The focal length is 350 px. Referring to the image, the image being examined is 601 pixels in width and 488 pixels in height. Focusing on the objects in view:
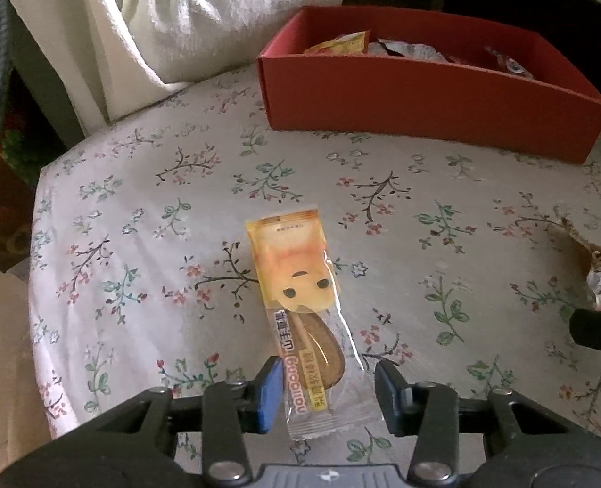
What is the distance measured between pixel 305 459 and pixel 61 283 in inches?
8.29

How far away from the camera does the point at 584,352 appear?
15.3cm

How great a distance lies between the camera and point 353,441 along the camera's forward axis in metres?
0.148

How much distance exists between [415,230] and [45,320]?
0.866 ft

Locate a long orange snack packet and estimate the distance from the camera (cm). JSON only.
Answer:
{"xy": [300, 307], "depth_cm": 16.0}

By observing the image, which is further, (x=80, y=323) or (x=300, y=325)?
(x=80, y=323)

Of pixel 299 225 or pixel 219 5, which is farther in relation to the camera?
pixel 219 5

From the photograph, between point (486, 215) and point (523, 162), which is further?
point (523, 162)

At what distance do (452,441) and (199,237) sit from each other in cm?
19.5

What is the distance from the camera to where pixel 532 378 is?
0.151m

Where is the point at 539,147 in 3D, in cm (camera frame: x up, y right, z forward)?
(8.6, 19.2, 23.3)

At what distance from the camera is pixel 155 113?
12.93 inches

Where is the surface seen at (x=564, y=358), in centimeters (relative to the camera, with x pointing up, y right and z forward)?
(-6.3, 15.3, 15.4)

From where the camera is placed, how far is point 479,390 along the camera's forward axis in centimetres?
15.3

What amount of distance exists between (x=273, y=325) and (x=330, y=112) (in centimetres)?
17.5

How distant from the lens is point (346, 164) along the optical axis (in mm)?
248

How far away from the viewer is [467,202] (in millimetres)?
219

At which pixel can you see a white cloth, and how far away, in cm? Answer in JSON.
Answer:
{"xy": [176, 20], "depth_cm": 27.4}

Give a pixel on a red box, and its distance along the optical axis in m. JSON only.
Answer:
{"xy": [430, 95], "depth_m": 0.226}

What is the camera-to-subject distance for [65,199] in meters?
0.268
